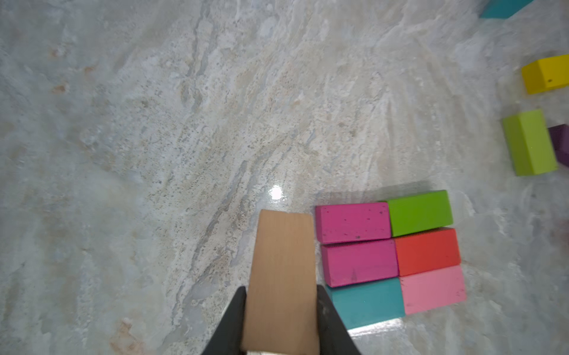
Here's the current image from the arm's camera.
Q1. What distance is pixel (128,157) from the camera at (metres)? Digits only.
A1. 0.160

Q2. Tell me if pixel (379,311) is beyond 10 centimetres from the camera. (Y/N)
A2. Y.

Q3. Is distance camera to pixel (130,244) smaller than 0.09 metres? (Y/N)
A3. N.

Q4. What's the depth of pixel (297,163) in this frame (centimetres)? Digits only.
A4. 17.8

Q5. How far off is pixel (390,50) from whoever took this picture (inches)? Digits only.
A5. 7.9

